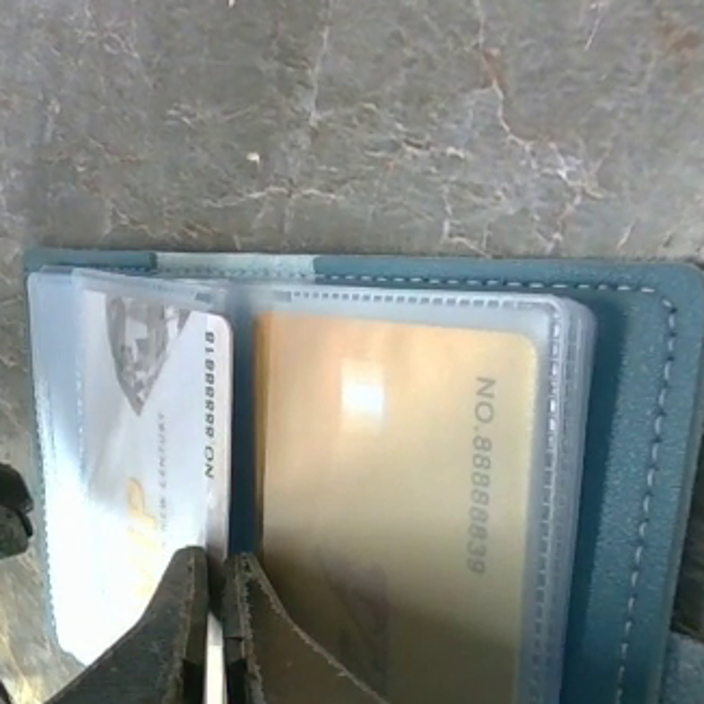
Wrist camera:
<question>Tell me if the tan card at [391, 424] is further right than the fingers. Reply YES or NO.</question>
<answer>YES</answer>
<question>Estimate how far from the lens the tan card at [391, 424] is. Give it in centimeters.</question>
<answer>Looks like 11.6 cm.</answer>
